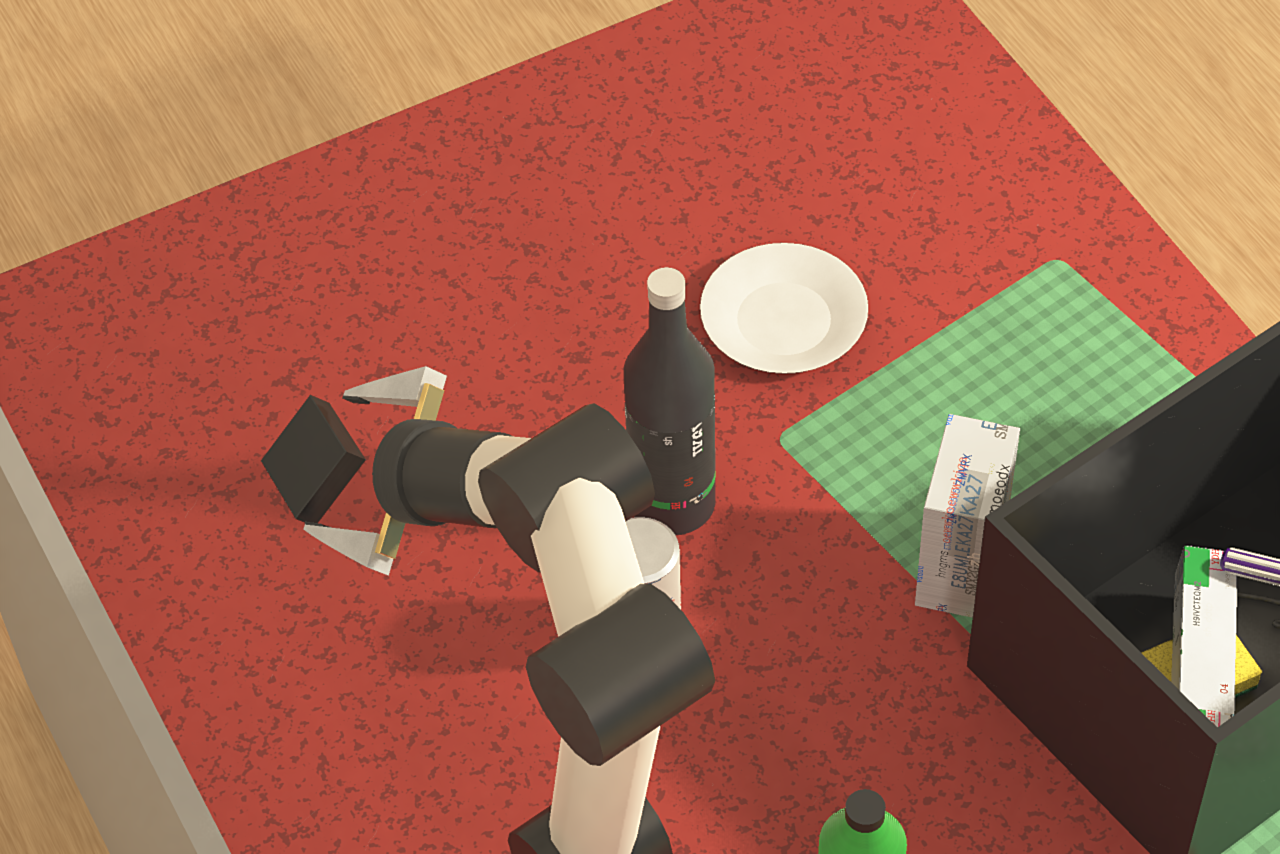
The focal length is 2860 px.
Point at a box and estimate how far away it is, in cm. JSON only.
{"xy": [1205, 633], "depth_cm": 234.0}
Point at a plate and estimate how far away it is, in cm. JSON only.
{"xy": [784, 307], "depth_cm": 265.0}
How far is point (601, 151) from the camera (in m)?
2.778
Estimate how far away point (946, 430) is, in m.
2.382
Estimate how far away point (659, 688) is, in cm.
181.3
